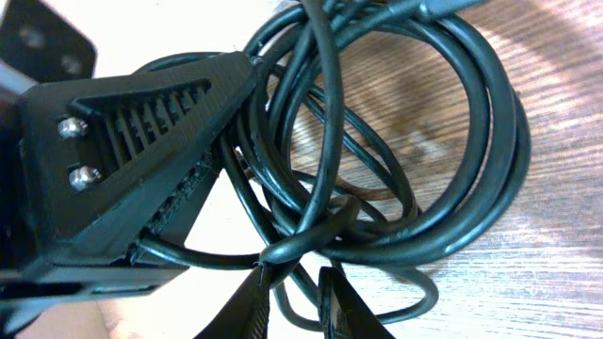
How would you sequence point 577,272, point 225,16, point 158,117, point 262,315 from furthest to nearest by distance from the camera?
point 225,16, point 577,272, point 158,117, point 262,315

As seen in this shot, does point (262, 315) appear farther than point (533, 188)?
No

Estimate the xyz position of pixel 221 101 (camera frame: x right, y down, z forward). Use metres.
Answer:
(-0.026, -0.023, 0.102)

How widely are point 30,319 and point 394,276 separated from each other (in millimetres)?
169

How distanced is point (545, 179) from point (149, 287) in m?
0.173

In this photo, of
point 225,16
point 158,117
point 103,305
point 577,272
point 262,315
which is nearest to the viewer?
point 262,315

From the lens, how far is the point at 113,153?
0.099m

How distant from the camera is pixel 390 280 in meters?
0.181

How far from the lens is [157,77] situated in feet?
0.344

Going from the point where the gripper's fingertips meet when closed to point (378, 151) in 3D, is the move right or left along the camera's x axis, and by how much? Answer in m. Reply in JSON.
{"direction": "right", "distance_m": 0.040}

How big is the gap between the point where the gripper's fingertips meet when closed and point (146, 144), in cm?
6.5

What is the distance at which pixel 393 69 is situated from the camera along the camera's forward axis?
0.497ft

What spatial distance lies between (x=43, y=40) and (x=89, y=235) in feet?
0.355

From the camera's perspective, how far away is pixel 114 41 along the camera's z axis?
0.324 meters

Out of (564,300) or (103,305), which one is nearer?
(564,300)

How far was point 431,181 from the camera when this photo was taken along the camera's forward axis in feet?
0.502

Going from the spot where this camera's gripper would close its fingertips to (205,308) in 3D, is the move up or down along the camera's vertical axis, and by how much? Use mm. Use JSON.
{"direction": "down", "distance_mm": 119}

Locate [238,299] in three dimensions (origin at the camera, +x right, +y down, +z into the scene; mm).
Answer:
(-14, 30, 70)

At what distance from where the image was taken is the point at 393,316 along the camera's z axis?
175 millimetres

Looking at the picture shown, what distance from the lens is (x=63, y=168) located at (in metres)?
0.088

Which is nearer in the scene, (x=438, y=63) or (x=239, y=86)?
(x=239, y=86)

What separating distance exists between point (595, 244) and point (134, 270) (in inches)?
6.95

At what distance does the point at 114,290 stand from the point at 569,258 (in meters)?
0.184

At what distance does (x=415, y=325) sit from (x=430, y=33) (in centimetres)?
15.7

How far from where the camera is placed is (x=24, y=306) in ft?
0.321

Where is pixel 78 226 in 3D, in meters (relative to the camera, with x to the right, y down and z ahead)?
(-0.059, 0.015, 0.081)

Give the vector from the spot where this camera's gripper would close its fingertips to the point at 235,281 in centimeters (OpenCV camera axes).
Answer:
(-5.9, 7.0, 19.1)
